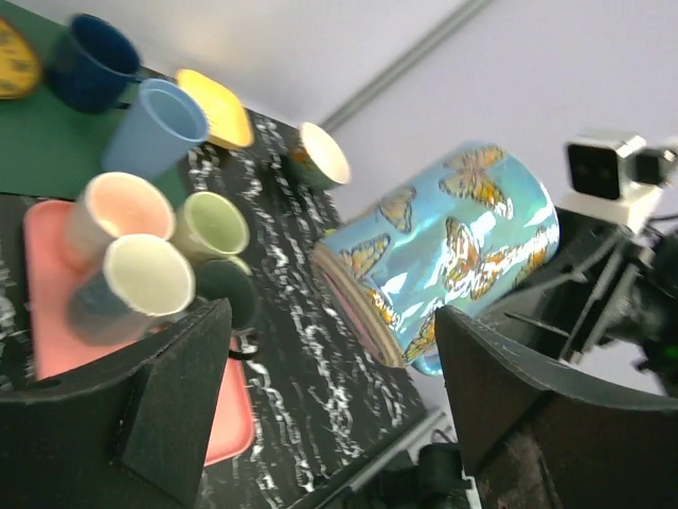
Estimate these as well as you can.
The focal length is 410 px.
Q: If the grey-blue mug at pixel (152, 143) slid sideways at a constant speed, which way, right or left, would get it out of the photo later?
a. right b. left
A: a
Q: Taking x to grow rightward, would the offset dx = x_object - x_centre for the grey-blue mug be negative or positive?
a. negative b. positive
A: a
